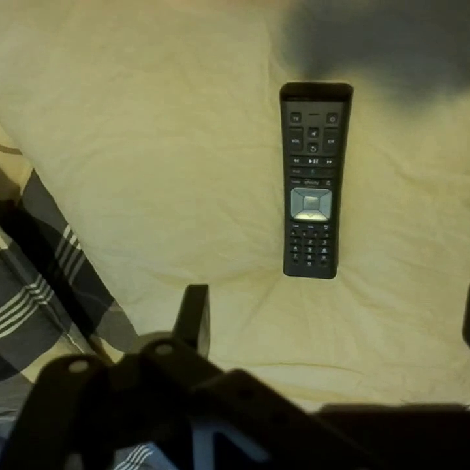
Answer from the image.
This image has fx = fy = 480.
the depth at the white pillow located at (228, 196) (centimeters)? 41.5 cm
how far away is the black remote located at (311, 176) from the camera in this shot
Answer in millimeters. 365 mm
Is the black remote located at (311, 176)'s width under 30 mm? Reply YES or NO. NO
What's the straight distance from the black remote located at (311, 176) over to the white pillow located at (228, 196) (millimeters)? 83 mm
